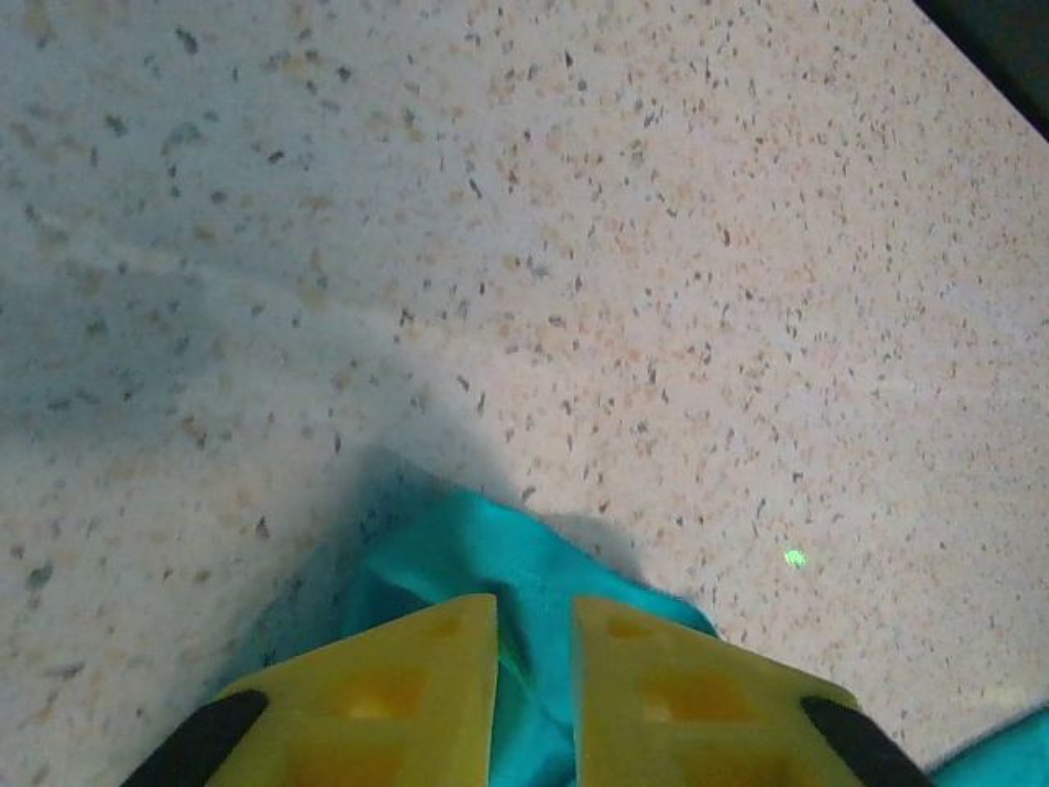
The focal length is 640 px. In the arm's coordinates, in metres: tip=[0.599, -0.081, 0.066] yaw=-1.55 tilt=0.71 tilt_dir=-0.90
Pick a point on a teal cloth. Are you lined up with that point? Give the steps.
Teal cloth: pixel (471, 545)
Spot straight below the gripper: (415, 551)
Offset right in the image ≈ 0.012 m
Offset up in the image ≈ 0.000 m
Image right, in the arm's axes = (cos(yaw), sin(yaw)) = (cos(-1.55), sin(-1.55)) = (0.021, -1.000)
Image up, in the arm's axes = (-sin(yaw), cos(yaw)) = (1.000, 0.021)
Move = offset right × image right + offset up × image up = 0.012 × (0.021, -1.000) + 0.000 × (1.000, 0.021) = (0.000, -0.012) m
Goal = tip + move = (0.599, -0.081) + (0.000, -0.012) = (0.599, -0.093) m
Distance to move = √(0.000² + (-0.012)²) = 0.012 m
Lined up (within 0.02 m)? 0.012 < 0.02, so yes
